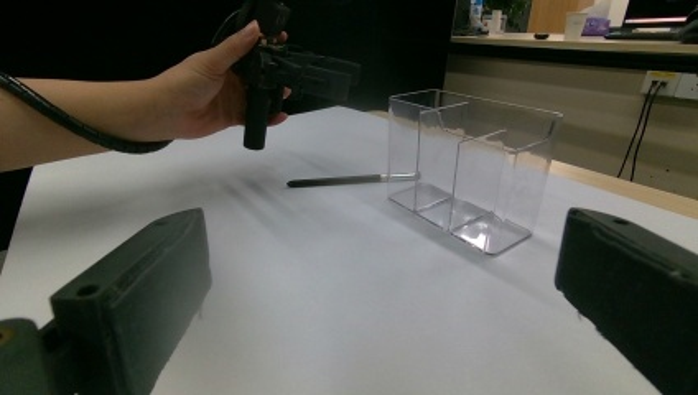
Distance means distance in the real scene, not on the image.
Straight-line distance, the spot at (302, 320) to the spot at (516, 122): 216 mm.
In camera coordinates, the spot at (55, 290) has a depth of 244 mm.
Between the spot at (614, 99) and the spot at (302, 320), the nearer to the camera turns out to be the spot at (302, 320).
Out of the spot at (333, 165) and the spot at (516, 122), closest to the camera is the spot at (516, 122).
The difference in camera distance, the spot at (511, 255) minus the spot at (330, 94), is -47 mm.
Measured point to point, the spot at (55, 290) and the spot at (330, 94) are 252 mm apart.
